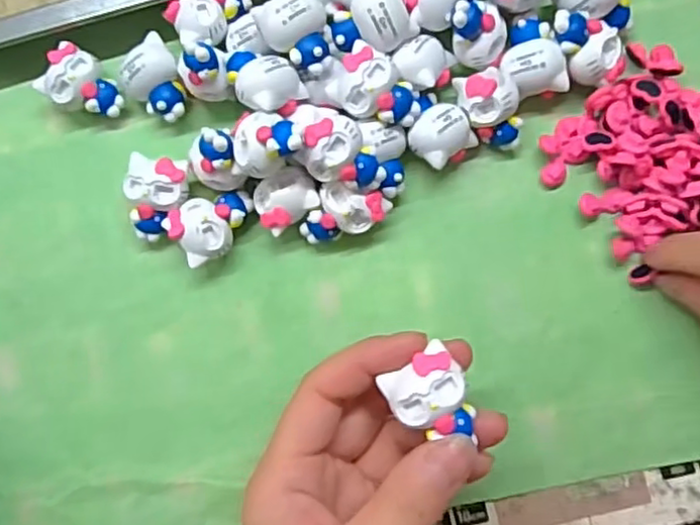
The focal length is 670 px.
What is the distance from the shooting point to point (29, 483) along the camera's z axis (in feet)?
0.898

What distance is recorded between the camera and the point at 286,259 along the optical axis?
0.916ft

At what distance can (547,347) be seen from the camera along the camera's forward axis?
268mm

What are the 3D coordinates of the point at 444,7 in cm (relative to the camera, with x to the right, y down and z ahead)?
(3.7, -10.0, 25.8)

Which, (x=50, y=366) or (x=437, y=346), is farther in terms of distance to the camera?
(x=50, y=366)

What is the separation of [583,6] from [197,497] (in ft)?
0.816

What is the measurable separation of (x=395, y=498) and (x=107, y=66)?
0.697 feet

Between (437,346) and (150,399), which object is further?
(150,399)

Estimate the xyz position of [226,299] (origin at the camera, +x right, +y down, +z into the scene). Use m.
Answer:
(-0.052, 0.015, 0.279)

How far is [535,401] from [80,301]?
0.631 ft

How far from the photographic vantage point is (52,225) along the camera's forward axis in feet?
0.938

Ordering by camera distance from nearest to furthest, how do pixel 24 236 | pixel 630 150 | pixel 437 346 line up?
pixel 437 346 < pixel 630 150 < pixel 24 236

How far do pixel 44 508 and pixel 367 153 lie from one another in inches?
7.61

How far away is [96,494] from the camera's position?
273 millimetres

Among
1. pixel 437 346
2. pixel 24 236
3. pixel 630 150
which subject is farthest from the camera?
pixel 24 236

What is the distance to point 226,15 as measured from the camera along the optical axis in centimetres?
27.3

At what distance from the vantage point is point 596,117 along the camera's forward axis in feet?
0.885

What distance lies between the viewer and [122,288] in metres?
0.283

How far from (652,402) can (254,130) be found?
0.608 ft

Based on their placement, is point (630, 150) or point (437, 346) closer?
point (437, 346)

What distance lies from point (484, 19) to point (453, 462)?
164mm

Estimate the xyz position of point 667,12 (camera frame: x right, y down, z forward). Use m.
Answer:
(0.132, -0.104, 0.278)

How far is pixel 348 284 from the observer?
27.7 centimetres
